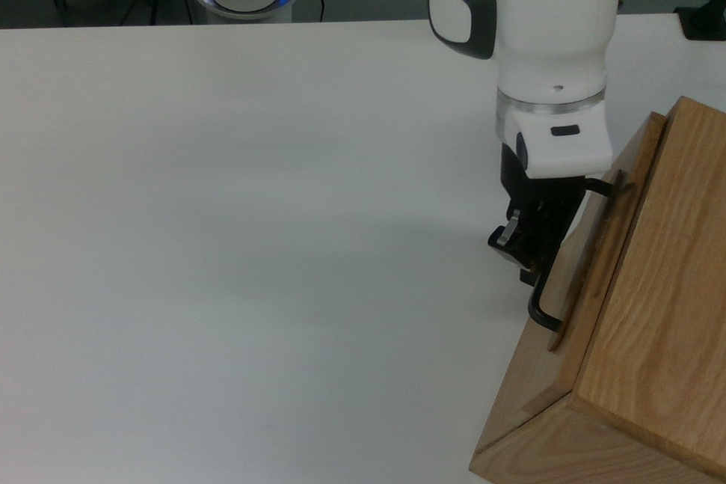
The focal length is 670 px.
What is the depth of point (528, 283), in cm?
70.2
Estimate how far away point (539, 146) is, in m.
0.528
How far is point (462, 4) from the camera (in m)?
0.553
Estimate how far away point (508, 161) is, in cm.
60.5
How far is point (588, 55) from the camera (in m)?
0.517
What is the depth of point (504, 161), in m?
0.615
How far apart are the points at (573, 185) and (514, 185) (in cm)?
5.0
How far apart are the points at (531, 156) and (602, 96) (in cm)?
8.9
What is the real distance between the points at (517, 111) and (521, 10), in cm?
8.2
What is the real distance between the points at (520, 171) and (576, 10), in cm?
15.0
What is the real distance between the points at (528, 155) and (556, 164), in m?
0.022
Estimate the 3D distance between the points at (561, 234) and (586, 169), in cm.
16.8
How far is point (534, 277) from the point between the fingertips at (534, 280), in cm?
2.0
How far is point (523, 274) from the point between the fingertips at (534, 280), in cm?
2.1
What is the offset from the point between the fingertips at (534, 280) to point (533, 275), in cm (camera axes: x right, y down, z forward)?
-0.9, -0.6, -2.3
